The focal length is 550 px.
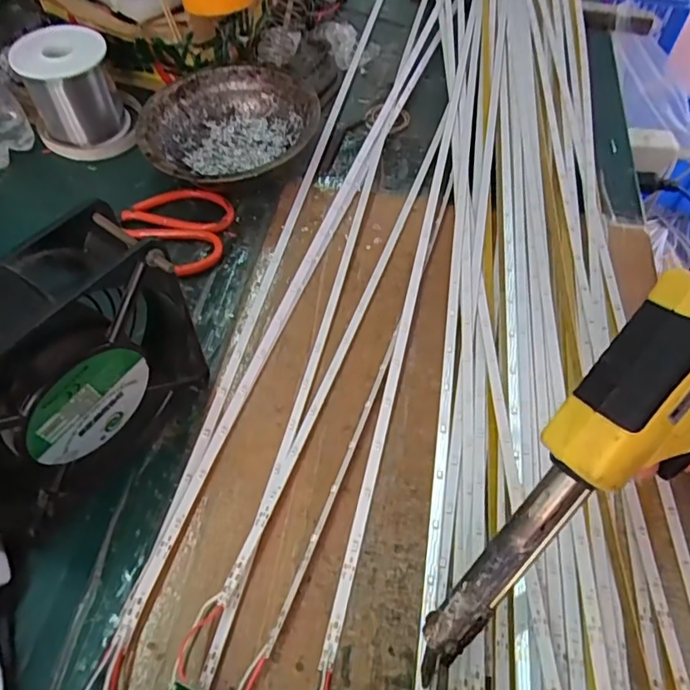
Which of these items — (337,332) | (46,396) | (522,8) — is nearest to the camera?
(46,396)

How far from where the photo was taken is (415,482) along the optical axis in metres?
0.285

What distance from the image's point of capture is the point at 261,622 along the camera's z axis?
248 mm

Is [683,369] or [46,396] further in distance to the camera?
[46,396]

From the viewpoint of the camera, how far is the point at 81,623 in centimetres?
25.1

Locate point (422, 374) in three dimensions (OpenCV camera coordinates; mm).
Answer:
(44, 17, 320)

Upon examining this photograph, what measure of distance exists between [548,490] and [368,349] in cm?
14.5

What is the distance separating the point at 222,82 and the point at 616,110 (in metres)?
0.324

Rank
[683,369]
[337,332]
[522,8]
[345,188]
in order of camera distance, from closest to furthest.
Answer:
[683,369] → [337,332] → [345,188] → [522,8]

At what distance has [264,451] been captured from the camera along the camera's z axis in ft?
0.963

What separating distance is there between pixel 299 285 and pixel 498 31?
0.343 metres

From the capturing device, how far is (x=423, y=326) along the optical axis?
337 millimetres

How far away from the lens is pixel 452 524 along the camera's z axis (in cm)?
27.2

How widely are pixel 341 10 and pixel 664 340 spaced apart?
501 mm

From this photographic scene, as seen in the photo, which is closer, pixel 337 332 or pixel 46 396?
pixel 46 396

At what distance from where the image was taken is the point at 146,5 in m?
0.406

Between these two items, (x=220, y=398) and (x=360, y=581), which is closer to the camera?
(x=360, y=581)

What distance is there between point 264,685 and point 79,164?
37.6 cm

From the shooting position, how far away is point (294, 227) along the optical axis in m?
0.380

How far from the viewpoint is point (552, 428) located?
0.677ft

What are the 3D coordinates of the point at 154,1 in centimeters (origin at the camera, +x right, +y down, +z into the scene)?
(-14.1, -25.4, 39.9)

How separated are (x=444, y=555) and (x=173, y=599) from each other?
0.126 m

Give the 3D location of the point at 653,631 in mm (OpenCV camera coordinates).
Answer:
(135, 125, 248)
